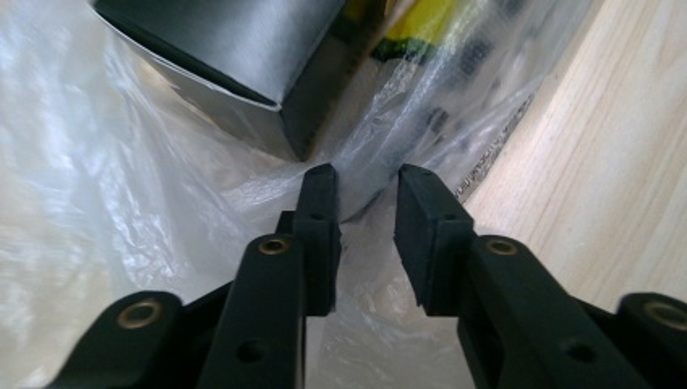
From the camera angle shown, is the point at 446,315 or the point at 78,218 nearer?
the point at 446,315

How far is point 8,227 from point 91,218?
0.081ft

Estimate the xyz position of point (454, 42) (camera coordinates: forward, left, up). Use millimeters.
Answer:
(109, -34, 47)

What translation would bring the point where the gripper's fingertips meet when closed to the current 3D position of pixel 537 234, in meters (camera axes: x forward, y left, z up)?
(0.007, -0.057, -0.006)

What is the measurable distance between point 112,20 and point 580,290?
15.8 cm

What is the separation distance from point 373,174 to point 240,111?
43mm

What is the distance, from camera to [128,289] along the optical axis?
10.9 cm

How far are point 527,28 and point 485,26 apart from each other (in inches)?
0.66

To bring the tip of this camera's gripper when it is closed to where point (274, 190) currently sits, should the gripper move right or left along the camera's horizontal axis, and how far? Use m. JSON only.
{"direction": "left", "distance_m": 0.032}

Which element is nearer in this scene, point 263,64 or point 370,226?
point 263,64

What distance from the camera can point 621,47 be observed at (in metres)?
0.128

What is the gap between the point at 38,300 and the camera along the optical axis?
10.8 centimetres

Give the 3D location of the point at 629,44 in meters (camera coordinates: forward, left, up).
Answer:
(0.128, -0.105, 0.055)

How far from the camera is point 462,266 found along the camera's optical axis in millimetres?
78

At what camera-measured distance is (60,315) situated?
0.354 feet

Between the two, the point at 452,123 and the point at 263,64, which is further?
the point at 452,123

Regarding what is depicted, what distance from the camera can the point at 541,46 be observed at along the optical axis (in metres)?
0.116

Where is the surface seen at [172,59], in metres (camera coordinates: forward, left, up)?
(0.084, 0.041, 0.033)

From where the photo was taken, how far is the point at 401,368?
0.381 feet

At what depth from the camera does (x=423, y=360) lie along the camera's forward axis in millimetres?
116

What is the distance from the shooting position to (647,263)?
0.119m

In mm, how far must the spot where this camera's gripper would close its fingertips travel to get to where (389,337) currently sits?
41

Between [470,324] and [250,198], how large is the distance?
0.074m

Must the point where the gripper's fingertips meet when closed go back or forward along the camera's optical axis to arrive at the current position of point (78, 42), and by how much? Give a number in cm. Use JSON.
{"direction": "forward", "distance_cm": 1.8}

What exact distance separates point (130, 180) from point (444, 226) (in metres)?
0.101
